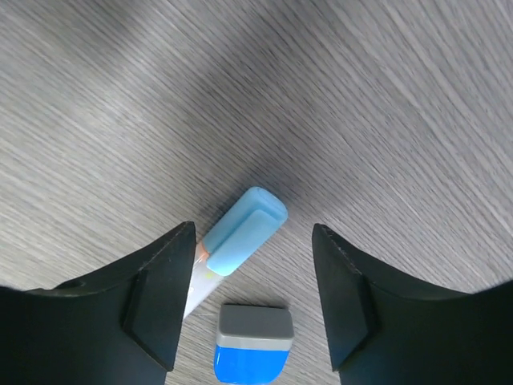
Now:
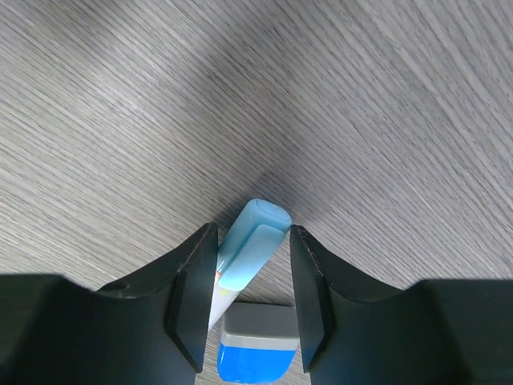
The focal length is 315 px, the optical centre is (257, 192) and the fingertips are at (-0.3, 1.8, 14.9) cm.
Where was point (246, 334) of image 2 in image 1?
[242, 336]
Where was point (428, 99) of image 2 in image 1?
[412, 113]
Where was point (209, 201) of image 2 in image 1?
[208, 208]
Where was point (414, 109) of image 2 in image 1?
[400, 123]
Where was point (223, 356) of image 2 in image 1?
[219, 357]
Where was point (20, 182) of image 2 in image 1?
[30, 189]
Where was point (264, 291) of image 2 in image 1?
[260, 294]
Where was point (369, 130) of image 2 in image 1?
[358, 142]
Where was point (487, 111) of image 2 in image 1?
[468, 125]
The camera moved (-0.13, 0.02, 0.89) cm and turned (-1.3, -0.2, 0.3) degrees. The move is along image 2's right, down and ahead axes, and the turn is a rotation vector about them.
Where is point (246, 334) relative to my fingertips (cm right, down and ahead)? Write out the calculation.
In image 1: (242, 336)
Lens distortion: small
With the camera's turn undone = (242, 336) rotated by (1.3, 0.2, -0.3) degrees = (244, 327)
Shift in y = 327 - 334 = -7 px, too small to triangulate
Estimated depth ≈ 16.3 cm
Right of the camera = (x - centre x) × depth / focal length = (246 - 257) × 16.3 / 315 = -0.6 cm
Down from the camera = (y - centre y) × depth / focal length = (334 - 192) × 16.3 / 315 = 7.3 cm
From the fingertips = (right, down, depth) - fingertips = (-0.6, 7.3, 16.3) - (-0.3, 1.8, 14.9) = (-0.3, 5.5, 1.4) cm
Would closing now pinch that exact spot? no
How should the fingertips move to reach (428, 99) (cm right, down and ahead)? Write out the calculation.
In image 1: (412, 113)
Lens distortion: small
With the camera's turn undone = (412, 113) rotated by (1.3, 0.2, -0.3) degrees = (414, 104)
Shift in x = 414 - 428 = -14 px
Pixels from centre = 414 - 257 = 157 px
Depth = (focal length × move right - pixels from centre × move ahead) / shift = (315 × (-0.13) - 157 × 0.89) / (-14) = (-40.95 - 139.73) / (-14) = -180.68 / (-14) = 12.9 cm
Right of the camera = (x - centre x) × depth / focal length = (428 - 257) × 12.9 / 315 = 7.0 cm
Down from the camera = (y - centre y) × depth / focal length = (99 - 192) × 12.9 / 315 = -3.8 cm
From the fingertips = (right, down, depth) - fingertips = (7.0, -3.8, 12.9) - (-0.3, 1.8, 14.9) = (7.3, -5.6, -2.0) cm
Would closing now pinch that exact spot? no
